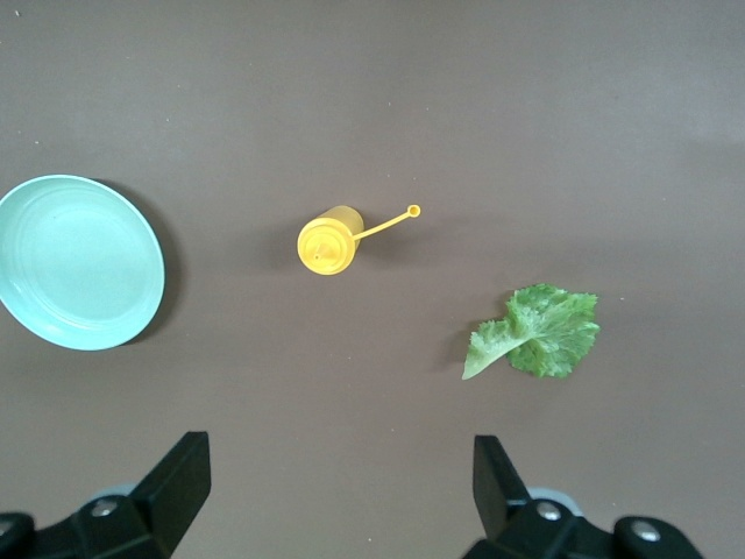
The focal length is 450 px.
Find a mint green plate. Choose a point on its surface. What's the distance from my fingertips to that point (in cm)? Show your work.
Where the fingertips would meet: pixel (345, 445), depth ~ 16.4 cm
Mint green plate: pixel (82, 256), depth ~ 51.0 cm
Ahead = object depth - fingertip depth = 51.0 - 16.4 = 34.6 cm
Right of the fingertips ~ -32.4 cm
Down from the fingertips ~ -8.8 cm
Straight-line distance = sqrt(ahead**2 + right**2 + down**2) = sqrt(34.6**2 + (-32.4)**2 + (-8.8)**2) = 48.2 cm
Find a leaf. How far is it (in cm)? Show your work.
Pixel: (547, 331)
Opposite edges: (473, 332), (598, 329)
Size in pixels = sqrt((598 - 473)**2 + (332 - 329)**2) = 125 px
Actual size ~ 14.5 cm
Distance from the camera = focal length * actual size / size in pixels = 450 * 14.5 / 125 = 52.2 cm
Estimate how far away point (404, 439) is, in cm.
56.7
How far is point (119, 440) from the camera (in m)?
0.57
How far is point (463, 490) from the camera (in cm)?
58.4
